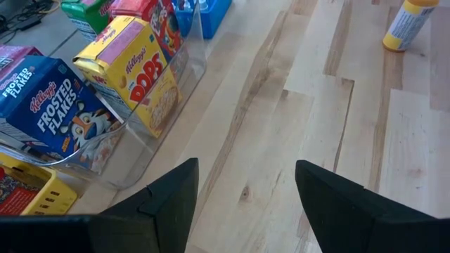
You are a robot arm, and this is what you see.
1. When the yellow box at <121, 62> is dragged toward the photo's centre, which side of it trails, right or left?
Left
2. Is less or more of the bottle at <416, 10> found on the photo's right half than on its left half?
More
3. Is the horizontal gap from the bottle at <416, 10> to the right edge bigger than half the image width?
No
